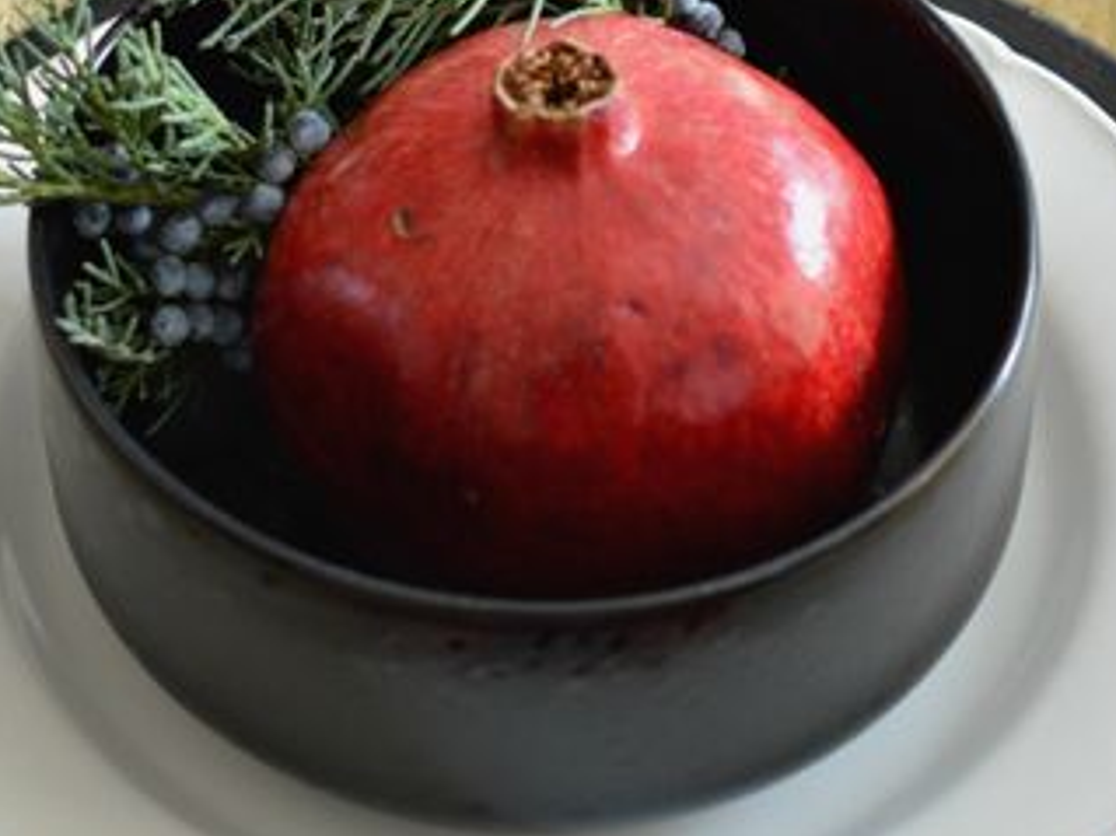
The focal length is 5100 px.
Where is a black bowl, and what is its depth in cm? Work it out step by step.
Location: (641, 652)
Endpoints: (208, 722), (1033, 246)
Size in the image = √((1033 - 208)² + (722 - 246)²) = 952 px
Real size ≈ 13.3 cm
Depth = focal length × real size / size in the image = 5100 × 13.3 / 952 = 71.2 cm
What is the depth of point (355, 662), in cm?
69.9
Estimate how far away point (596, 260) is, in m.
0.711
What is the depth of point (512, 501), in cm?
71.7
